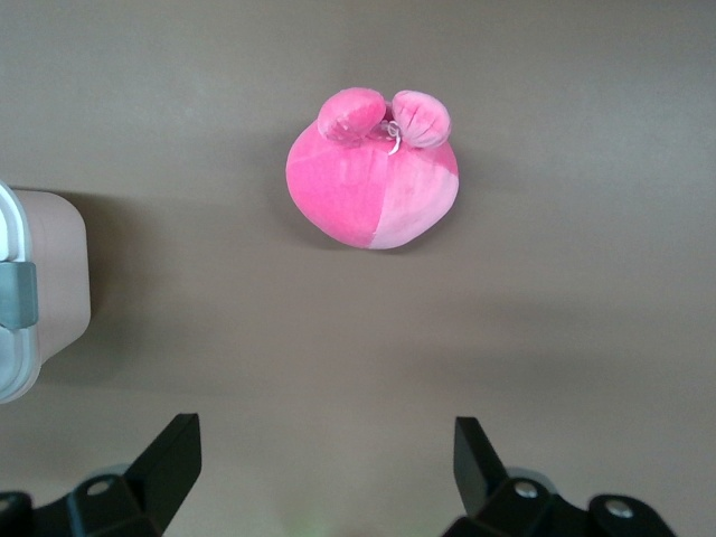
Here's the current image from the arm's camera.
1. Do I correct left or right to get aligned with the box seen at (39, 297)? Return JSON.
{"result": "left"}
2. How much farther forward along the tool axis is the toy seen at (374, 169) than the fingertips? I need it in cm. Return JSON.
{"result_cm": 25}
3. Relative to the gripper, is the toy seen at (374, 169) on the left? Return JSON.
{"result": false}
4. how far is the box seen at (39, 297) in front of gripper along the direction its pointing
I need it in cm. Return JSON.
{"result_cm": 29}
